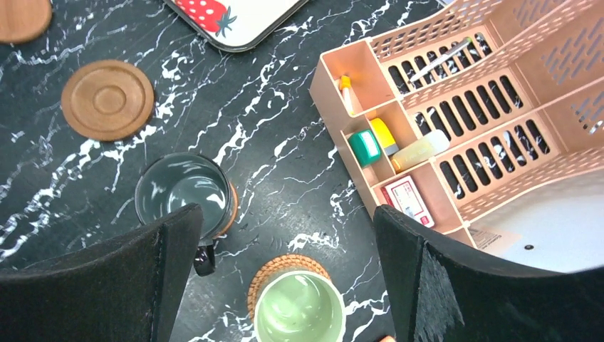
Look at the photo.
distance left right from fingers to the dark grey-green cup? Answer: Left 0.134 m
Quick sanity check: is the wicker coaster located at [292, 260] closer than 0.1 m to the end effector tips? Answer: No
Looking at this photo, what's the depth of the smooth coaster located at [107, 97]? Answer: 0.393 m
Align with the smooth coaster located at [107, 97]: left or right? Answer: Left
Find the depth of the dark grey-green cup. Answer: 0.372 m
